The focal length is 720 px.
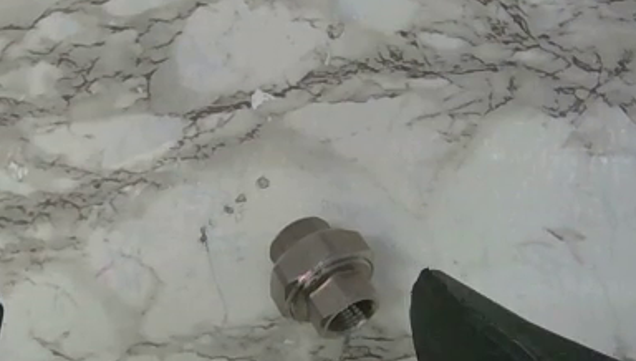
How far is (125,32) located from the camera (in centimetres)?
32.7

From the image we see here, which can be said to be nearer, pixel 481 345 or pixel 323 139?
pixel 481 345

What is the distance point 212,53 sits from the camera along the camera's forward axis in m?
0.321

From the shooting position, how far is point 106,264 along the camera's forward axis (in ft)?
1.052

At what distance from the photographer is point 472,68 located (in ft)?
1.001

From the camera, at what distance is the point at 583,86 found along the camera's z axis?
29.9 centimetres

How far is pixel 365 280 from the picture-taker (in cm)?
27.4

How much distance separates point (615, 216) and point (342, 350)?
4.71 inches

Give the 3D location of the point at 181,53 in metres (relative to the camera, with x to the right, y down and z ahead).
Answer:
(-0.062, -0.057, 0.323)

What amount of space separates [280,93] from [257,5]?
41 millimetres

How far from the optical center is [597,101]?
0.298 meters

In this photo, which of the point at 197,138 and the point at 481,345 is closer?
the point at 481,345

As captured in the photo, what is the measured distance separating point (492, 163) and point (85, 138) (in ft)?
0.592

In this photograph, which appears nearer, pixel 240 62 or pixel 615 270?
pixel 615 270

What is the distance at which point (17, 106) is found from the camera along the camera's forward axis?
0.332 m

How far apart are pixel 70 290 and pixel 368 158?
149 mm

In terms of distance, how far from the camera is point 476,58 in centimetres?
30.5

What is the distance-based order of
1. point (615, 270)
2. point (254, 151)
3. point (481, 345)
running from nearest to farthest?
point (481, 345) → point (615, 270) → point (254, 151)

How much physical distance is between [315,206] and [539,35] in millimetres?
113

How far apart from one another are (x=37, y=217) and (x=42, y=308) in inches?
1.69

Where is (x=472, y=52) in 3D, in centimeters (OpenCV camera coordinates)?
(6.2, -5.2, 30.6)

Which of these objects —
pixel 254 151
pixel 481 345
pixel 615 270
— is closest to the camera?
pixel 481 345

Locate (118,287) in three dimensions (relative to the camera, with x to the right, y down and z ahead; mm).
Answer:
(-91, 49, 319)
